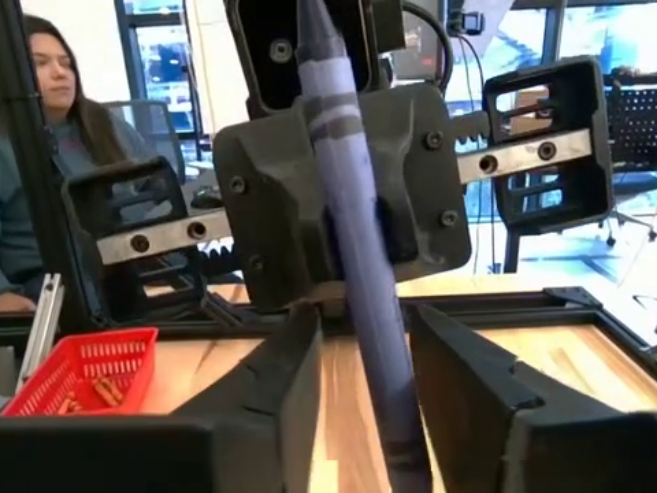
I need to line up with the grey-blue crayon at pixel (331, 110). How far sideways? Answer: left by 1.0 centimeters
